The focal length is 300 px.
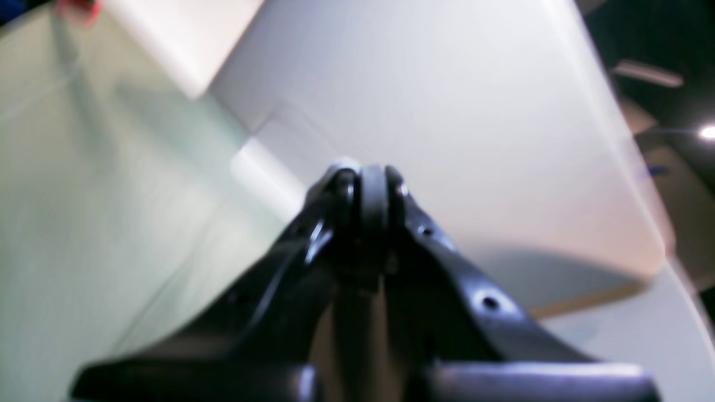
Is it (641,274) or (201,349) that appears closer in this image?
(201,349)

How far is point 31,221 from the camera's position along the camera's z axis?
0.966ft

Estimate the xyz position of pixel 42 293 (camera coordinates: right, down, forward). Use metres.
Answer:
(-0.299, 0.083, 0.276)

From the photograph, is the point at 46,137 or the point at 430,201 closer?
the point at 46,137

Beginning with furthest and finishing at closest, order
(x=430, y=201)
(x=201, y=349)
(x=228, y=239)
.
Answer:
1. (x=430, y=201)
2. (x=228, y=239)
3. (x=201, y=349)

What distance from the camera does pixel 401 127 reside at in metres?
0.476

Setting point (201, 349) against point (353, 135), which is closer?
point (201, 349)

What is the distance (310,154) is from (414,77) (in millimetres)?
215

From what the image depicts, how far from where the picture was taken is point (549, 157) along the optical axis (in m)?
0.451

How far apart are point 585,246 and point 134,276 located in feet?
2.194

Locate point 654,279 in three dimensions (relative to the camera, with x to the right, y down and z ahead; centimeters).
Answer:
(52.3, 13.5, 53.8)

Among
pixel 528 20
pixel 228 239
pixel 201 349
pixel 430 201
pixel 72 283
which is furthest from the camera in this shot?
pixel 430 201

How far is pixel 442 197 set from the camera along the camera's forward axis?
0.531m

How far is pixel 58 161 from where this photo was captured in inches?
13.21

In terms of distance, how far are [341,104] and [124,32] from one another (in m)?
0.368

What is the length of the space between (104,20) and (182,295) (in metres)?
0.446

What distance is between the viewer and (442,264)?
0.241ft

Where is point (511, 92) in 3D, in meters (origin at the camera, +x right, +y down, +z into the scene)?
(0.201, -0.152, 0.412)

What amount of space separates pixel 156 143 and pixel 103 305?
232mm

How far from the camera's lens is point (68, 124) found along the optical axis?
360 millimetres

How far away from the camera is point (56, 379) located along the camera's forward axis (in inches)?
10.09

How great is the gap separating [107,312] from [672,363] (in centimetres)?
79.8

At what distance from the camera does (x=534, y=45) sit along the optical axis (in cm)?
37.3
